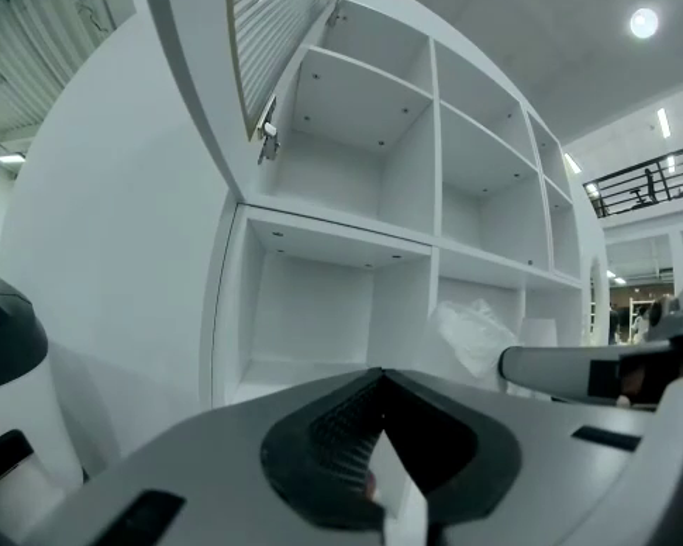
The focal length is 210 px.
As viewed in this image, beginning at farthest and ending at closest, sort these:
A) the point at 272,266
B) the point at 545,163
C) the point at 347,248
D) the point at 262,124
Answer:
the point at 545,163 > the point at 272,266 > the point at 347,248 > the point at 262,124

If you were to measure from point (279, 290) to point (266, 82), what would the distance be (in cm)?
40.3

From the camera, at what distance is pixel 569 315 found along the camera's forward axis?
50.8 centimetres

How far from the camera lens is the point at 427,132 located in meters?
0.353

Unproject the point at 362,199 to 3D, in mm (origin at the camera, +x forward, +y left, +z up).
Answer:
(557, -54, 202)

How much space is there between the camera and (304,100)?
1.428ft

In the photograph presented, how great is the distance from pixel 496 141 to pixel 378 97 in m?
0.341

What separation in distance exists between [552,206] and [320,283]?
37.75 inches

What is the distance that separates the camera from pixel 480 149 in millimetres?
466

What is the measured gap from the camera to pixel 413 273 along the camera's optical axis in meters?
0.349

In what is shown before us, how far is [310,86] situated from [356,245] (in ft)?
1.314

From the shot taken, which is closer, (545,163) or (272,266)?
(272,266)

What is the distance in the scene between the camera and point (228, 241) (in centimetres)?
25.0

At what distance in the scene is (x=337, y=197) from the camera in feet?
1.780

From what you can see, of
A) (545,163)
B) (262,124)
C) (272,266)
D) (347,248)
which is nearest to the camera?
(262,124)

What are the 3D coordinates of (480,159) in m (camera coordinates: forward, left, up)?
(0.497, -0.407, 0.343)

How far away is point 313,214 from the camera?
0.851ft

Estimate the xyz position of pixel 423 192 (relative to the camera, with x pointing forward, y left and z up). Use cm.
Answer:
(34.5, -14.4, 14.7)

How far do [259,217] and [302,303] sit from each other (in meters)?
0.293

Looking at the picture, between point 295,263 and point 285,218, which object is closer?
point 285,218

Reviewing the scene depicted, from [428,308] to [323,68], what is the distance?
510 millimetres

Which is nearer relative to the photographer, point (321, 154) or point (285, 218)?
point (285, 218)

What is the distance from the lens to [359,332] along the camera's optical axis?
534mm
